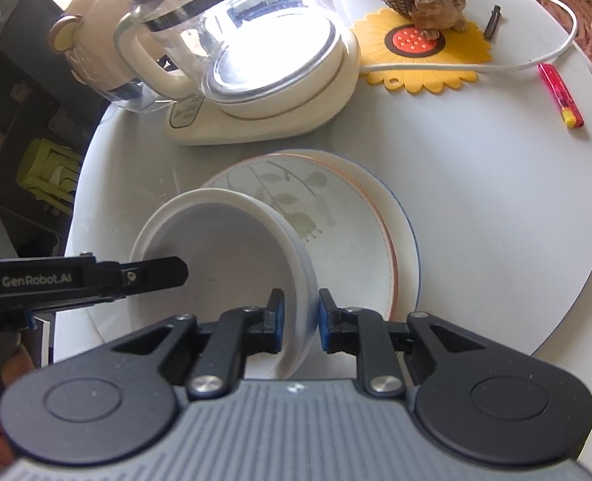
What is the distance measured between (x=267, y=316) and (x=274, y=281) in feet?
0.209

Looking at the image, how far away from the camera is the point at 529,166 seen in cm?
19.8

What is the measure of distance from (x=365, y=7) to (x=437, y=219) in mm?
330

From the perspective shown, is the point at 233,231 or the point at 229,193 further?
the point at 233,231

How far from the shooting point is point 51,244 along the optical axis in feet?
5.239

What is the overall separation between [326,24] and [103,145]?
0.434 m

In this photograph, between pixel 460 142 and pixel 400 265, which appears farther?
pixel 460 142

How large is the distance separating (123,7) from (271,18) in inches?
7.75

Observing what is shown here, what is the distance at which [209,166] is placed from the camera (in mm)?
322

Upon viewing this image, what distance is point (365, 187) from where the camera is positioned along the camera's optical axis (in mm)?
207

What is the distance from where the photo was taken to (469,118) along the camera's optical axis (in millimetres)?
231

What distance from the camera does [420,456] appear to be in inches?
1.47

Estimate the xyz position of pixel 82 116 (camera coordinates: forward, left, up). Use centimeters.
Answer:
(132.1, 122.2, 69.0)

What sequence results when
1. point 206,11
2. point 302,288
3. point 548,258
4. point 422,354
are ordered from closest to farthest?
1. point 422,354
2. point 302,288
3. point 206,11
4. point 548,258

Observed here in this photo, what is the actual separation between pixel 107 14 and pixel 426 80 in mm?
389

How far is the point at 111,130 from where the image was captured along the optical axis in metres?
0.456

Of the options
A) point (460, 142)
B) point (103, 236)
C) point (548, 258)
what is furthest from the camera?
point (103, 236)

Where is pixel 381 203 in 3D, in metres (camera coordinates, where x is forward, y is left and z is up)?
(0.202, -0.058, 0.025)

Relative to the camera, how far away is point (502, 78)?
0.749ft

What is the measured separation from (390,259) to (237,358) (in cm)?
12.4

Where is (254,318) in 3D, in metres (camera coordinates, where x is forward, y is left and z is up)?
(0.100, 0.014, -0.026)

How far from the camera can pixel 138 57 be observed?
0.776 ft

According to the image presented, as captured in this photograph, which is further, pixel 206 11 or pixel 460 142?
pixel 460 142
